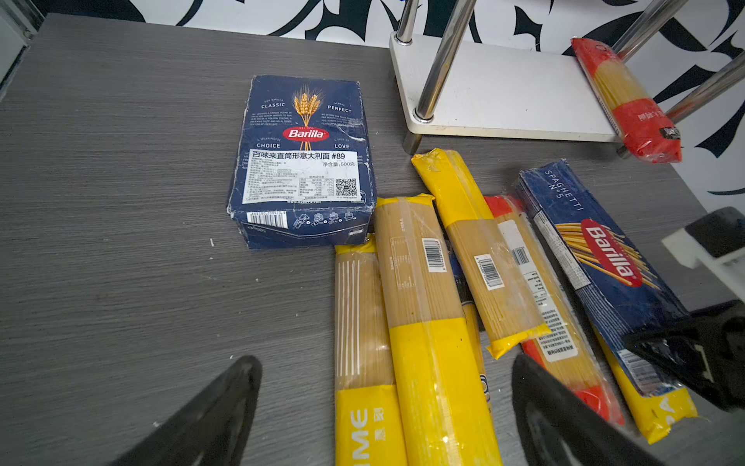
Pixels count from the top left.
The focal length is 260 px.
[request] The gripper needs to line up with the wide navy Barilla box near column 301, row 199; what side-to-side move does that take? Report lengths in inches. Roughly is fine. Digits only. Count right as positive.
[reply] -3
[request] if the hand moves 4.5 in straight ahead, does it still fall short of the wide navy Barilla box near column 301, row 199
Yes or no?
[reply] Yes.
